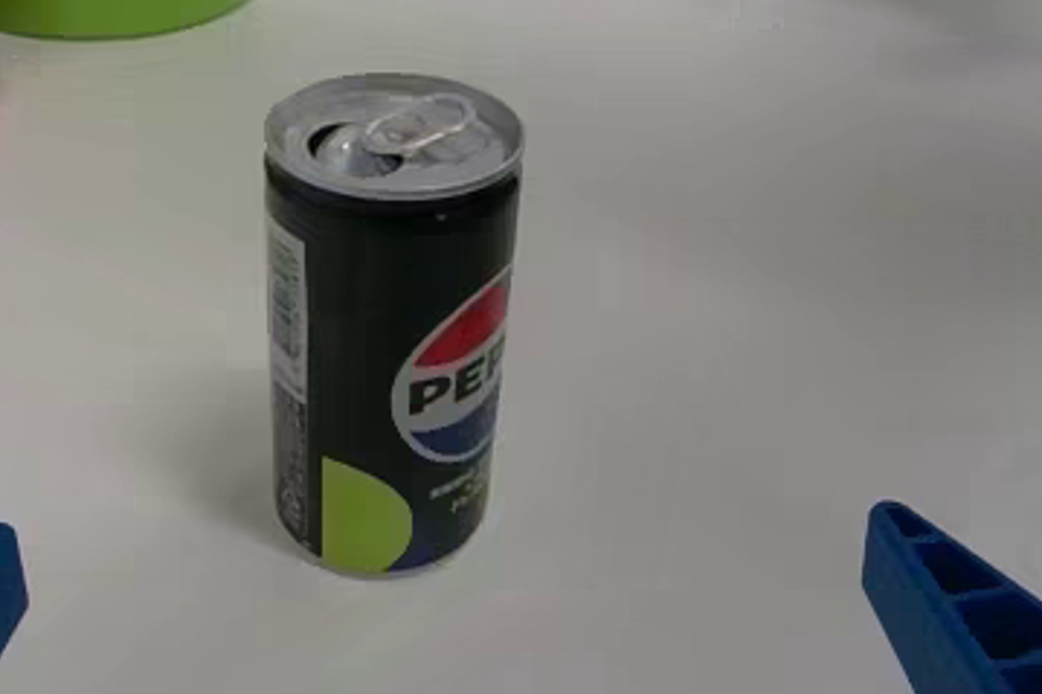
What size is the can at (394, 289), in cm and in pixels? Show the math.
Actual size ≈ 11.0 cm
Edges: (394, 76), (394, 570)
Apparent size = 570 − 76 = 494 px
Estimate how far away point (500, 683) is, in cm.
23.6
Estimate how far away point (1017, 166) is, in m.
0.453
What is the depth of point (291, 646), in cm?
24.3
